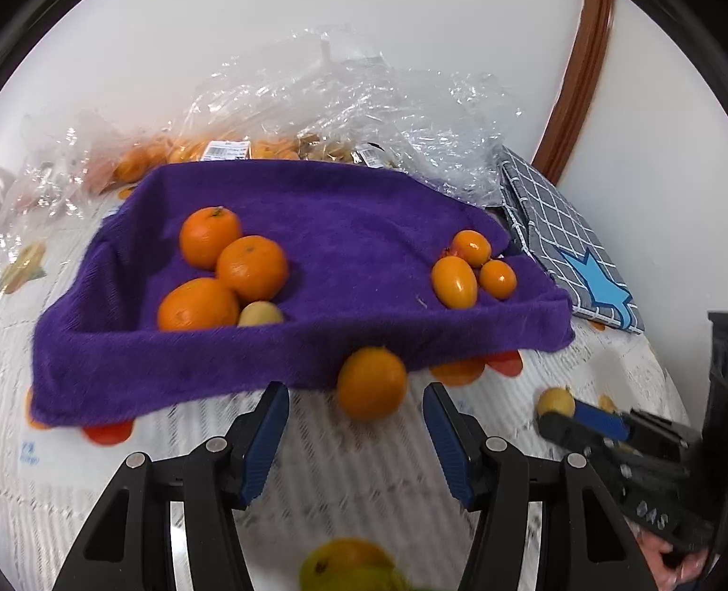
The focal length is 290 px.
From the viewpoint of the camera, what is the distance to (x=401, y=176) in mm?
298

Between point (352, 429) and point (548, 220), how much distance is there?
0.407m

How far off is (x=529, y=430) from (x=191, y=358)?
0.622 ft

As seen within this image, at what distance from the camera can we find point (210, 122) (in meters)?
0.277

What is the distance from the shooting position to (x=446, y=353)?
16.1 cm

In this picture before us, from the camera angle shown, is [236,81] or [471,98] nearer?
[471,98]

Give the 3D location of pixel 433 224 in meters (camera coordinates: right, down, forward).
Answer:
(0.073, -0.075, 0.292)

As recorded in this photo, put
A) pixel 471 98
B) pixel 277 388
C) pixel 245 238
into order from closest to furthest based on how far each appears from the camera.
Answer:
pixel 277 388 < pixel 245 238 < pixel 471 98

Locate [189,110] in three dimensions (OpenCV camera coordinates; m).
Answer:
(-0.217, -0.241, 0.262)

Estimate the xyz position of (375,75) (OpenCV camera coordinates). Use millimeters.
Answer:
(18, -299, 309)

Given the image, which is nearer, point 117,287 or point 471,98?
point 117,287

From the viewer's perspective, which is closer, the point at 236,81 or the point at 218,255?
the point at 218,255

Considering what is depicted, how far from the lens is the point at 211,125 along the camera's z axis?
27.8 centimetres

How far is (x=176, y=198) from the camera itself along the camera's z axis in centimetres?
20.8

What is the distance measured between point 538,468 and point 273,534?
0.328 feet

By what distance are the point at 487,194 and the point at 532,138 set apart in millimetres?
411

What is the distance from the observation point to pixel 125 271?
0.428 feet

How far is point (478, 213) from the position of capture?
28.7 cm

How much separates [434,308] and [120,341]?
7.29 inches

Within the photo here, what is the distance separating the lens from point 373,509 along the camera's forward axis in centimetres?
10.0

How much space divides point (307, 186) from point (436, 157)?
0.168 meters

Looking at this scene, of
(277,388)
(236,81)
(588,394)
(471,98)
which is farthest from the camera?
(236,81)

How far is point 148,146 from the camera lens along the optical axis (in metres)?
0.260
